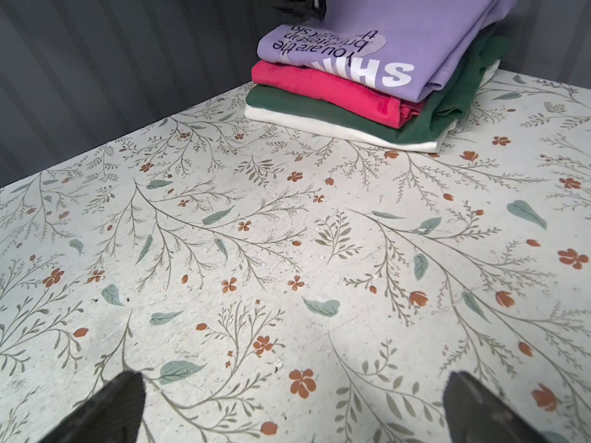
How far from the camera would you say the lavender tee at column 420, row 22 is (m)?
About 0.331 meters

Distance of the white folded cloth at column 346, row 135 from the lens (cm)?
About 36.0 centimeters

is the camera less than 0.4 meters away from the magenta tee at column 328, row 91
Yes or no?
Yes

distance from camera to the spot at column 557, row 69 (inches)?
About 15.3 inches

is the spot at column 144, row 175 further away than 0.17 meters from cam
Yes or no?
Yes

